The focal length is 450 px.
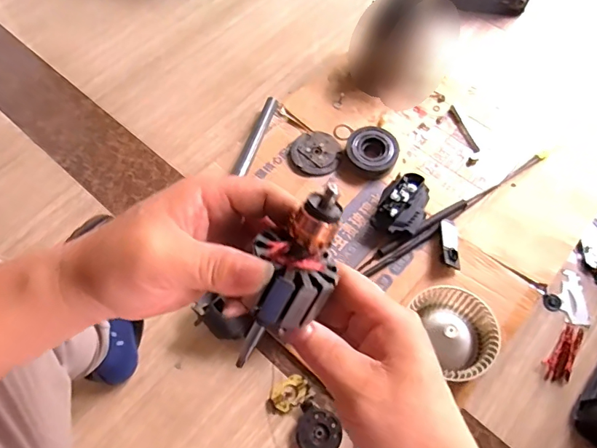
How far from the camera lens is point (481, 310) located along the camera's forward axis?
2.402 feet

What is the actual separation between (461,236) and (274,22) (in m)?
0.720

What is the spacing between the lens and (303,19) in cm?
115.8

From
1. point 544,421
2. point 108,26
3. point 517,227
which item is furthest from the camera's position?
point 108,26

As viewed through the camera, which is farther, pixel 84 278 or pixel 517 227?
pixel 517 227

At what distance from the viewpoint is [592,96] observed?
3.391 feet

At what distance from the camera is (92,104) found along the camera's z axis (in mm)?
1024

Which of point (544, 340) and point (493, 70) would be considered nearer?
point (544, 340)

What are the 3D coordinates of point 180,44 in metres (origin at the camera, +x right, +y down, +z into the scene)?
(-0.289, -0.443, 1.116)

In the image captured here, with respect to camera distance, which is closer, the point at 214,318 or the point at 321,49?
the point at 214,318

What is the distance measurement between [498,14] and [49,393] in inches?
48.01

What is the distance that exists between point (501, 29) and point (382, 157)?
53.6 cm

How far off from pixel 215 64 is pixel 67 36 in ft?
1.338

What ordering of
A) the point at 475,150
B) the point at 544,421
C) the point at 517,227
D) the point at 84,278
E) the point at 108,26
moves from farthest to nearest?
the point at 108,26 → the point at 475,150 → the point at 517,227 → the point at 544,421 → the point at 84,278

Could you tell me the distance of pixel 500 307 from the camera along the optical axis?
0.778m

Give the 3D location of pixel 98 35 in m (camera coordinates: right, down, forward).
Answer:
(-0.500, -0.473, 1.137)

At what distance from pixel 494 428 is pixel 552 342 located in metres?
0.178

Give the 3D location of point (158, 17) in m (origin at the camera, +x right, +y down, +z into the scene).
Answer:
(-0.362, -0.535, 1.172)

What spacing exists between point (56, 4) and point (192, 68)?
495 millimetres

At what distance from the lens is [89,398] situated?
75.3 centimetres

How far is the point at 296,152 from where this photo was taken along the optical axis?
3.056 feet

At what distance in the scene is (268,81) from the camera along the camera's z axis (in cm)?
104.6

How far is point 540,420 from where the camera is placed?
727 millimetres
